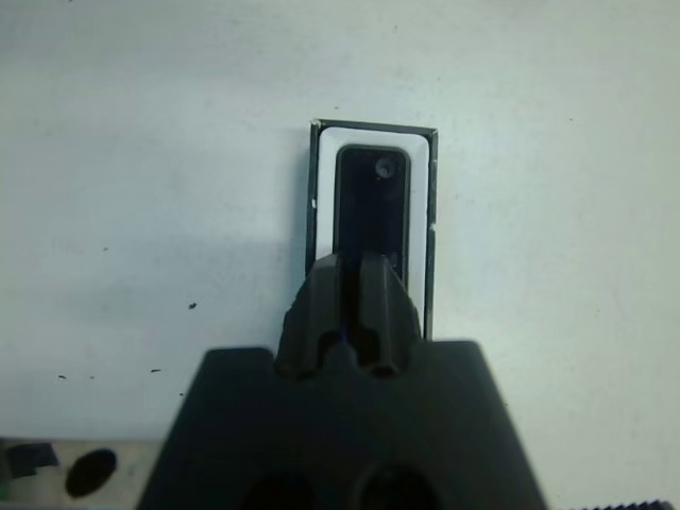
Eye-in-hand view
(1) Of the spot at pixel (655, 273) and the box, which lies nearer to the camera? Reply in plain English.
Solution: The box is closer.
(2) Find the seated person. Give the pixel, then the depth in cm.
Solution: I can't answer that: there isn't a seated person in the photo.
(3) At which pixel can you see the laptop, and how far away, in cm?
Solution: There isn't a laptop in this view.
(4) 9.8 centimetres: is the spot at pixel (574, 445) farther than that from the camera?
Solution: Yes.
